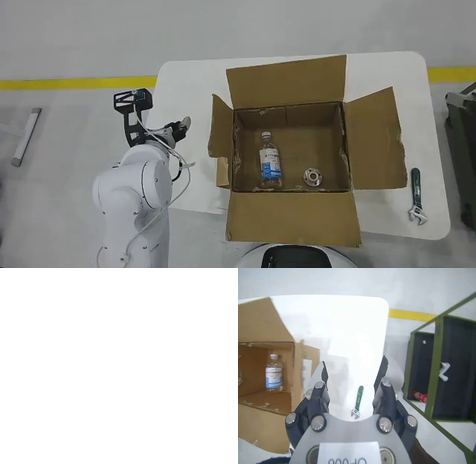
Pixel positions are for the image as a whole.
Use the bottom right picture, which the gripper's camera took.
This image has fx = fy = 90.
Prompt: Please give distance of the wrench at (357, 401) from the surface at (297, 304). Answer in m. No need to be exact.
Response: 0.56

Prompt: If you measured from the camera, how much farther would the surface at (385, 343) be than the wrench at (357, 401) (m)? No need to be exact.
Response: 0.59

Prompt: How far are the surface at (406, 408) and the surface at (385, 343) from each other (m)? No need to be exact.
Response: 0.77

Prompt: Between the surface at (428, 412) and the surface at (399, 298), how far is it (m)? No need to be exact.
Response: 1.15

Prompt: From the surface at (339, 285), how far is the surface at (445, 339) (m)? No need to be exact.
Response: 1.22

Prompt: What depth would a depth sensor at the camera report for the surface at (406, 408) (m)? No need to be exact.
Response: 0.96

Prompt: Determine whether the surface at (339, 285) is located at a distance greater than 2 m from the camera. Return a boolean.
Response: False

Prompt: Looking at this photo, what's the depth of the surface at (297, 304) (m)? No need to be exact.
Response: 0.43

